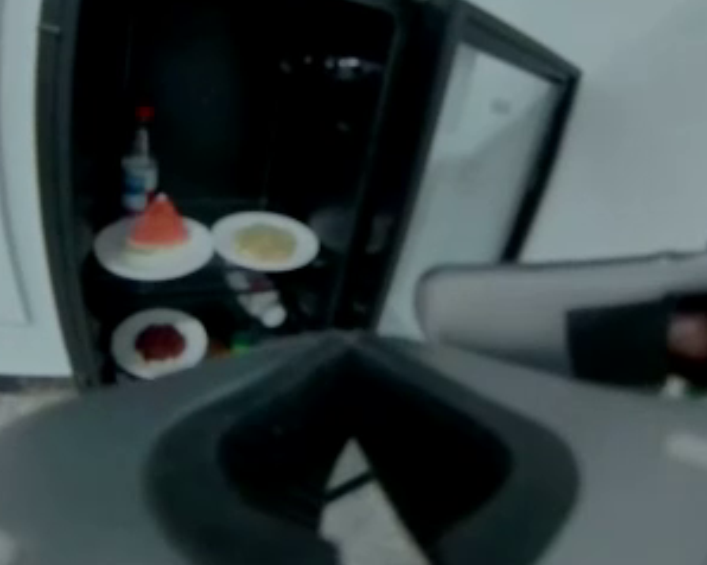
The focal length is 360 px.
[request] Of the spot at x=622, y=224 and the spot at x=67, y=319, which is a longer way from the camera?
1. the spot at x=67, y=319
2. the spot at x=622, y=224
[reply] 2.
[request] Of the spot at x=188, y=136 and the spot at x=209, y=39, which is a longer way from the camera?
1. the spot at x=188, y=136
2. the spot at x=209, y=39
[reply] 1.
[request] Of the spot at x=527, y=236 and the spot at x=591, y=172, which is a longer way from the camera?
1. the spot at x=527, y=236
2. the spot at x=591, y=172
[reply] 1.
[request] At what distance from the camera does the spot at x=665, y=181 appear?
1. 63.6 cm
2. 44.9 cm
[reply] 2.
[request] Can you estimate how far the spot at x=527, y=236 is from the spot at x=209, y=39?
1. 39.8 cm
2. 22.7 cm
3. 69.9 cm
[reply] 3.
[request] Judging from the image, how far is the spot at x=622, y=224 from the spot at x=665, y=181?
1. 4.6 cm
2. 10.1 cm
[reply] 2.
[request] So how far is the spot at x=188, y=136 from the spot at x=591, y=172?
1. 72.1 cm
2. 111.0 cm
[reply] 1.
